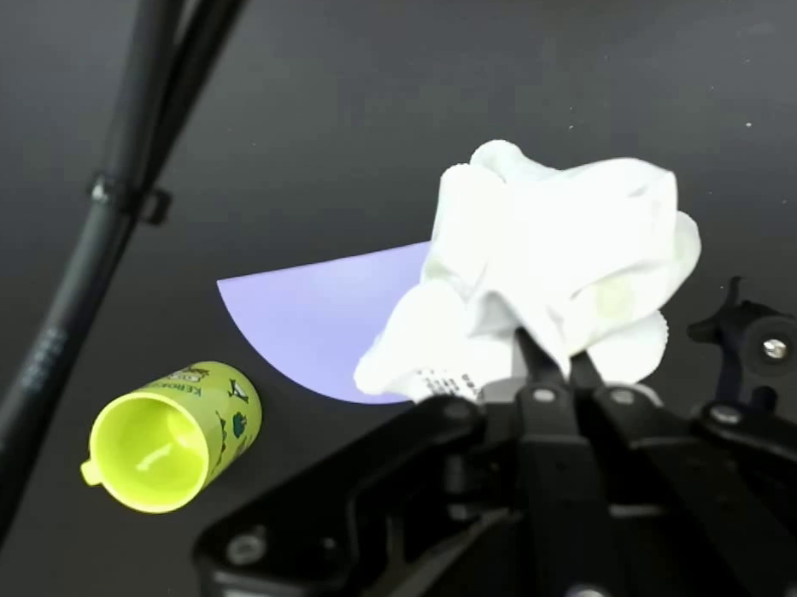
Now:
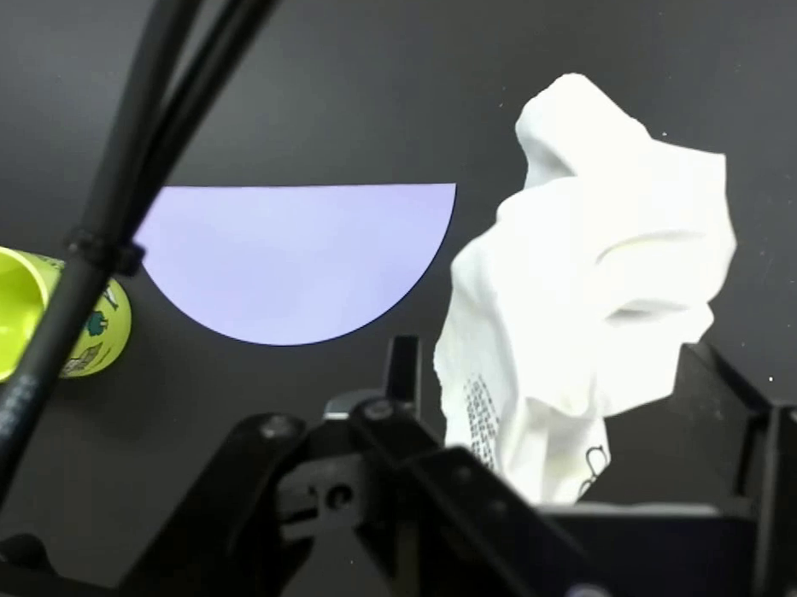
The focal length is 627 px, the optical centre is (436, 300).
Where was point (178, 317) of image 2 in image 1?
[297, 390]
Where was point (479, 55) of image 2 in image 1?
[538, 76]
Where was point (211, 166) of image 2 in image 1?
[295, 246]
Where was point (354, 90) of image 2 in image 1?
[416, 140]
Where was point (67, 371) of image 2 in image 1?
[223, 466]
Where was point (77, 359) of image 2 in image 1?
[231, 460]
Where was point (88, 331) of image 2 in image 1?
[233, 432]
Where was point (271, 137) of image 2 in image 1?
[345, 205]
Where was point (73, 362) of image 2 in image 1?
[229, 463]
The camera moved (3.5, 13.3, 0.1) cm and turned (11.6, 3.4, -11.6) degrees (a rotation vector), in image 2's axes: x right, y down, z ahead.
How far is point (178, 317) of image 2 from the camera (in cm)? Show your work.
Same point in image 1: (297, 390)
Lens distortion: small
Without the rotation = (297, 390) rotated by (-11.6, -3.4, 11.6) degrees = (220, 491)
Parallax in y = 491 - 317 = 174 px
Pixels from centre = 491 - 300 = 191 px
Depth = (focal length * move down - pixels from centre * move ahead) / parallax = (627 * 13.3 - 191 * 0.1) / 174 = (8339.1 - 19.1) / 174 = 8320 / 174 = 47.8 cm
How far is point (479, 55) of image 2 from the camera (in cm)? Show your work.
Same point in image 1: (538, 76)
Lens distortion: small
Without the rotation = (538, 76) rotated by (-11.6, -3.4, 11.6) degrees = (525, 231)
Parallax in y = 231 - 55 = 176 px
Pixels from centre = 231 - 300 = -69 px
Depth = (focal length * move down - pixels from centre * move ahead) / parallax = (627 * 13.3 - (-69) * 0.1) / 176 = (8339.1 - (-6.9)) / 176 = 8346 / 176 = 47.4 cm
